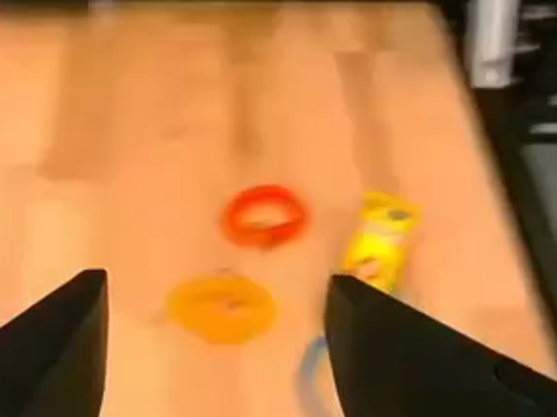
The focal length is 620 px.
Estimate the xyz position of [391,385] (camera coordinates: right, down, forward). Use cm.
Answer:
(1.4, 2.3, 8.7)

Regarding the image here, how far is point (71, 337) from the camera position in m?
0.075

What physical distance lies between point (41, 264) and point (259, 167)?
0.167m

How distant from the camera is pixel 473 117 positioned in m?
0.504

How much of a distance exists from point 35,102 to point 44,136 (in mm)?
37

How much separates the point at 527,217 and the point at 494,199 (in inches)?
0.90

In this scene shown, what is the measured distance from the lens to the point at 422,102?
506 millimetres

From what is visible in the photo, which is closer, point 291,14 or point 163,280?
point 163,280

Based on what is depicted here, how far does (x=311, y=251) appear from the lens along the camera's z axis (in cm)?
42.0

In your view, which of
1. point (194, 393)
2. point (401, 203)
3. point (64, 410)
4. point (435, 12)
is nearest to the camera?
point (64, 410)

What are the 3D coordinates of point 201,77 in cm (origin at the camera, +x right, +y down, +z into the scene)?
(-6.2, -10.5, 49.0)

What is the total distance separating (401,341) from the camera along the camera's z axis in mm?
84

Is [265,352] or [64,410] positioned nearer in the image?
[64,410]

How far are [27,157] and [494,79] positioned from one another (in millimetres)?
364

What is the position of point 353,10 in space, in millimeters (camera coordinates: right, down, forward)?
(62, -172, 554)

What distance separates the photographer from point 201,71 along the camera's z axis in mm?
492

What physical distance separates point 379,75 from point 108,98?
21.7 cm

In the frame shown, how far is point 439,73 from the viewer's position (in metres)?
0.525

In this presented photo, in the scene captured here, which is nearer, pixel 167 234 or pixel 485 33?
pixel 167 234

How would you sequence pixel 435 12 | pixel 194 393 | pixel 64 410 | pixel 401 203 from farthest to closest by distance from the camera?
pixel 435 12 > pixel 401 203 > pixel 194 393 > pixel 64 410

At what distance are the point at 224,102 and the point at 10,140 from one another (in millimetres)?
166

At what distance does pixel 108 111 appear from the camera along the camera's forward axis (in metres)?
0.457

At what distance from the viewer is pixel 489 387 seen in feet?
0.239
